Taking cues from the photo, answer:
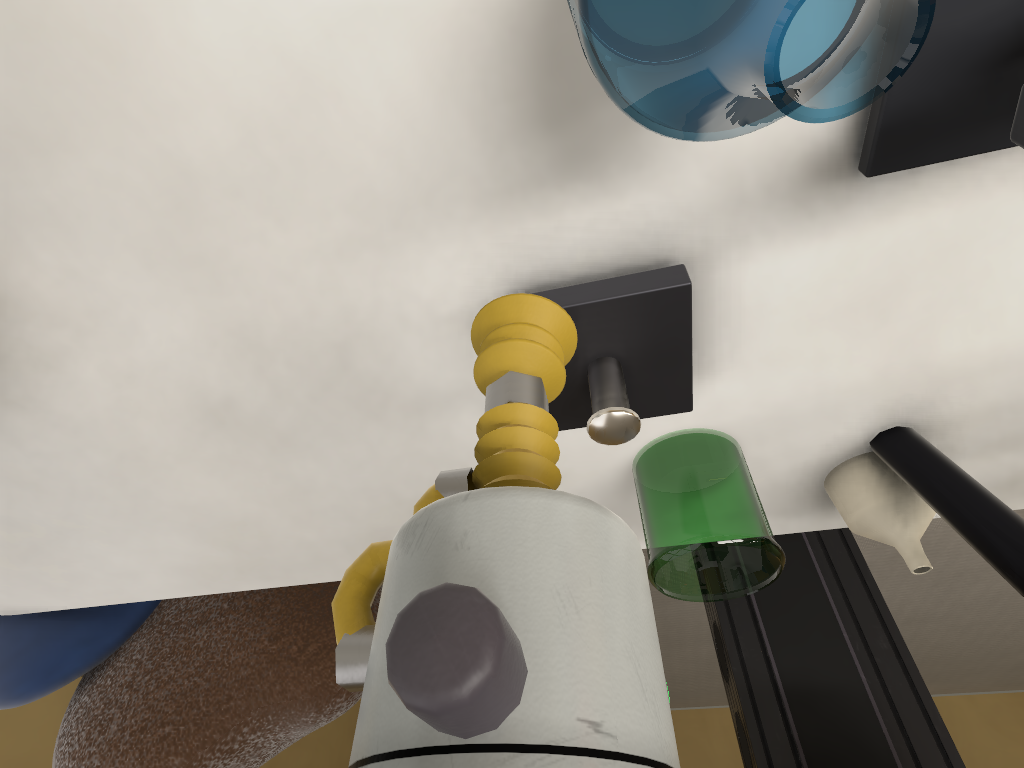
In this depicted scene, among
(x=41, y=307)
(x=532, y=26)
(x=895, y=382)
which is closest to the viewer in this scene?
(x=532, y=26)

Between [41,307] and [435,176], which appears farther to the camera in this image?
[41,307]

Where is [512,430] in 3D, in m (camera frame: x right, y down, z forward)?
(0.000, 0.008, 0.095)

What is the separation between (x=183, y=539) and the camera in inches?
24.20

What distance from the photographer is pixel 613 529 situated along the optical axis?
0.238 feet

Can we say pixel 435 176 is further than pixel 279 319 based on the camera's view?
No

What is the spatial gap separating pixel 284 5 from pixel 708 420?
0.40m

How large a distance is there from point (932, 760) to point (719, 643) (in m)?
0.34

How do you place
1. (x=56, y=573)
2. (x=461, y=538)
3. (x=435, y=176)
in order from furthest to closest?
(x=56, y=573) → (x=435, y=176) → (x=461, y=538)

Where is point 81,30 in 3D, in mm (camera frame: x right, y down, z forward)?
(-210, -173, 261)

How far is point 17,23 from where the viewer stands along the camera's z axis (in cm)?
25.9

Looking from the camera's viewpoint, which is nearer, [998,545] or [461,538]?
[461,538]

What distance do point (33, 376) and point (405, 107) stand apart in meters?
0.39

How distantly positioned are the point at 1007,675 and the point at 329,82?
4.57 meters

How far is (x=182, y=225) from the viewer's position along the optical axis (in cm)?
33.4

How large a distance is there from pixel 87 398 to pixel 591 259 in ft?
1.41

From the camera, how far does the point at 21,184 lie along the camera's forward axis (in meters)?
0.32

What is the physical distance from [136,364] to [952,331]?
2.020 feet

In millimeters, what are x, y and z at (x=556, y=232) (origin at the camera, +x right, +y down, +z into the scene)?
(28, -95, 334)

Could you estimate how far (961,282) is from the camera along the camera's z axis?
0.36m

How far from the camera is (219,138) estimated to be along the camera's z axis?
29.6 cm

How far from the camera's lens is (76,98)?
282 millimetres

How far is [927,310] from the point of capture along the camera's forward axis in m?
0.37
